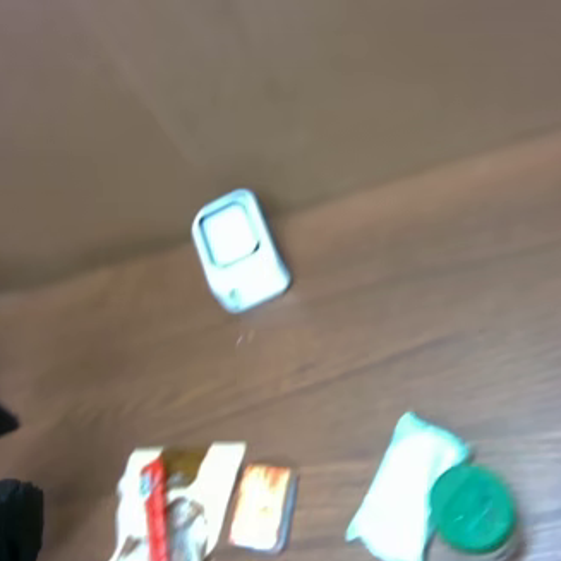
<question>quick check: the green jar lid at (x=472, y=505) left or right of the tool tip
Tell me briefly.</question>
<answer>Right, as far as I can tell.</answer>
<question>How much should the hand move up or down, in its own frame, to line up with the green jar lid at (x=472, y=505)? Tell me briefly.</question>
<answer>Go 0.247 m down.</answer>
